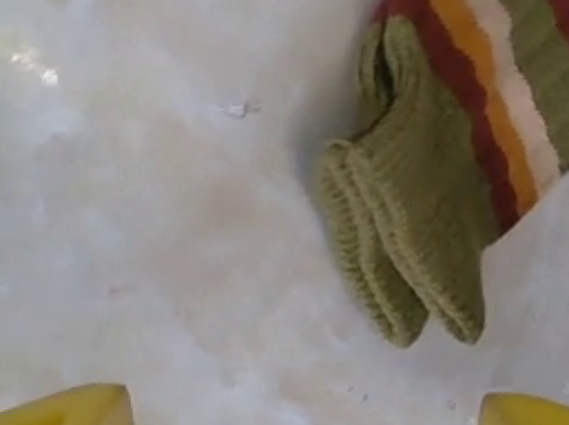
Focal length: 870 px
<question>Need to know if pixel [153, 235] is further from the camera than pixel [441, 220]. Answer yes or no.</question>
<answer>No.</answer>
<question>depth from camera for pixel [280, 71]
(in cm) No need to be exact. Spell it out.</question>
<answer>Nineteen centimetres.</answer>
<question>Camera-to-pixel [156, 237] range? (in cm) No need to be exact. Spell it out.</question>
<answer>Nineteen centimetres.</answer>
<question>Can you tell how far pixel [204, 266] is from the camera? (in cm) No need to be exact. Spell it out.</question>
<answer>Twenty centimetres.</answer>
